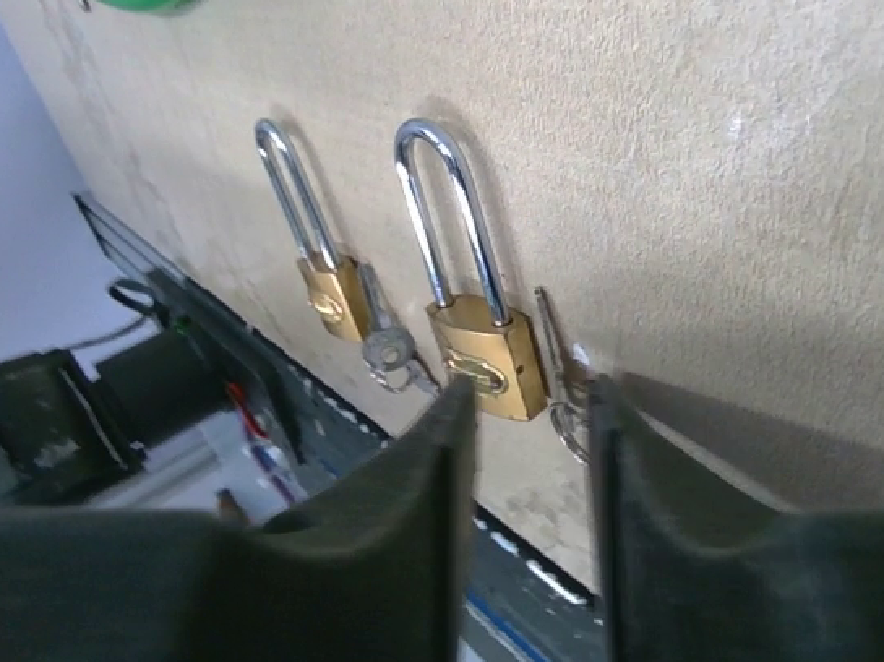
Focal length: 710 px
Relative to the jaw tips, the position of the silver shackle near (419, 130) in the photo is higher.
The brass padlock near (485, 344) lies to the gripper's left.
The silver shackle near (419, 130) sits 6.1 cm from the gripper's fingertips.
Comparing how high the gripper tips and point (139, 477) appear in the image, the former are higher.
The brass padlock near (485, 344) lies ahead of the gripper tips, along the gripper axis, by 1.8 cm.
